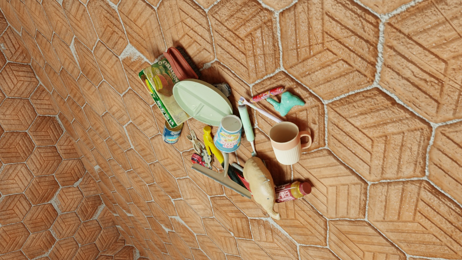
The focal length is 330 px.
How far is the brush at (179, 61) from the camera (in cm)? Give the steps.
Opposite edges: (171, 46), (193, 78)
True size across the view ≈ 13.3 cm
Size in the image = √((193 − 171)² + (78 − 46)²) = 39 px
Depth = focal length × true size ÷ size in the image = 330 × 13.3 ÷ 39 = 112.5 cm
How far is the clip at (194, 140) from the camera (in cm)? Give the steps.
Opposite edges: (189, 130), (203, 149)
True size across the view ≈ 9.8 cm
Size in the image = √((203 − 189)² + (149 − 130)²) = 24 px
Depth = focal length × true size ÷ size in the image = 330 × 9.8 ÷ 24 = 134.8 cm
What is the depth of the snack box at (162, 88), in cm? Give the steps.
Opposite edges: (151, 64), (184, 122)
True size across the view ≈ 24.7 cm
Size in the image = √((184 − 151)² + (122 − 64)²) = 67 px
Depth = focal length × true size ÷ size in the image = 330 × 24.7 ÷ 67 = 121.7 cm
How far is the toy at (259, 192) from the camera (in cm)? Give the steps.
Opposite edges: (250, 157), (276, 219)
True size across the view ≈ 22.9 cm
Size in the image = √((276 − 250)² + (219 − 157)²) = 67 px
Depth = focal length × true size ÷ size in the image = 330 × 22.9 ÷ 67 = 112.8 cm
